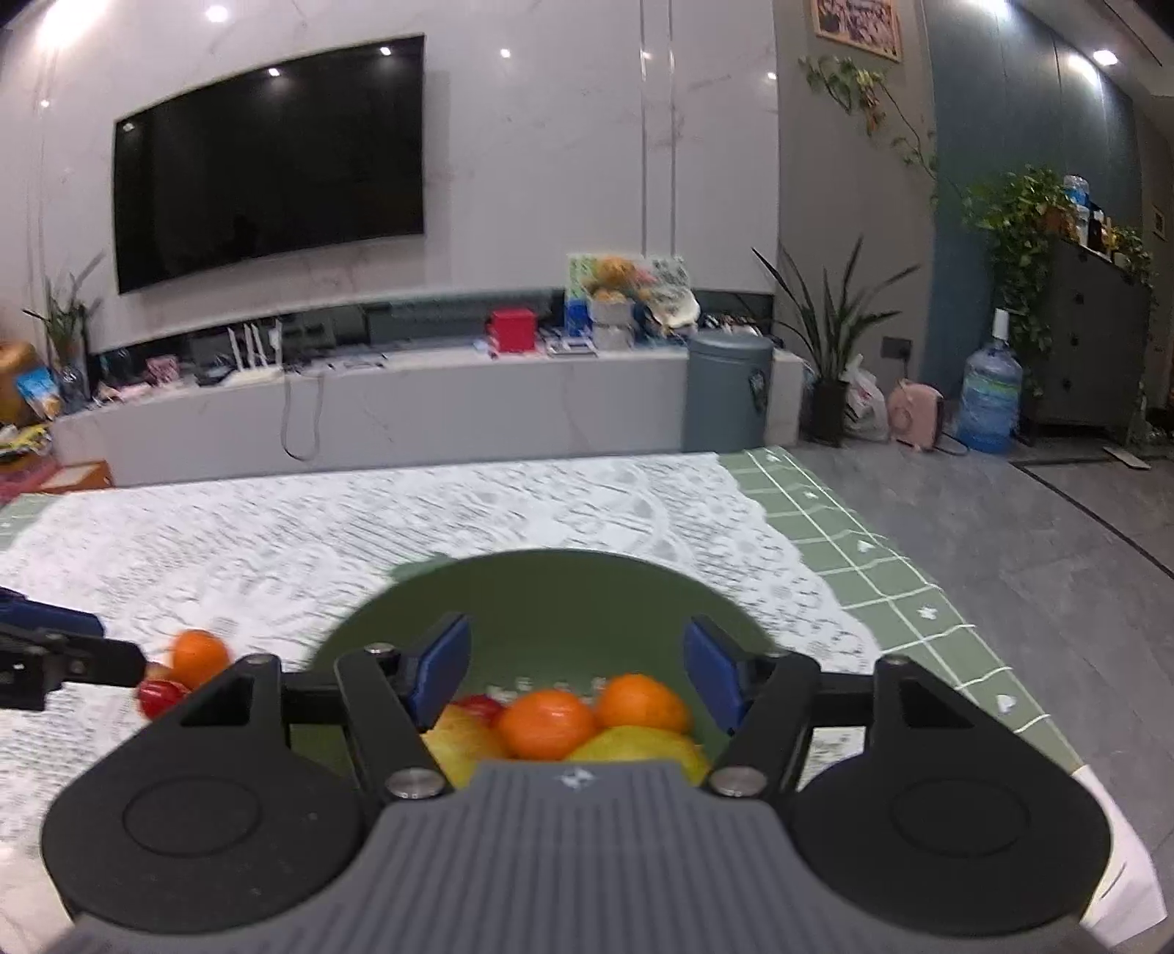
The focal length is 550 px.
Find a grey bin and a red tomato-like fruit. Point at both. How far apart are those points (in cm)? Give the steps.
Grey bin: at (727, 379), depth ≈ 142.7 cm
Red tomato-like fruit: at (156, 697), depth ≈ 23.3 cm
Difference in the image plane ≈ 77.5 cm
Depth difference = 142.7 - 23.3 = 119.4 cm
Distance = √(difference in the image plane² + depth difference²) = √(77.5² + 119.4²) = 142.3 cm
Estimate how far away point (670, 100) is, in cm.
150.0
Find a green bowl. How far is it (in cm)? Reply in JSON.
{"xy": [572, 617], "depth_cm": 28.8}
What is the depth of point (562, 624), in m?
0.290
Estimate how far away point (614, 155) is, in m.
1.572
